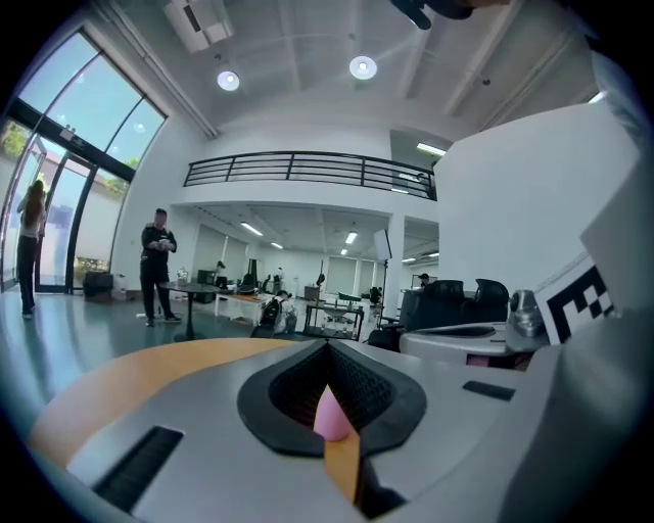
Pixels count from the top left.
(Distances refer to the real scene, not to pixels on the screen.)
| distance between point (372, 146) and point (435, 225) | 1.8 m |
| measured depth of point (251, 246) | 5.1 m |
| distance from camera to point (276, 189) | 2.1 m |
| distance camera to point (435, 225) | 2.1 m |
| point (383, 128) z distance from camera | 2.4 m |
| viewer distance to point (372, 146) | 2.3 m |
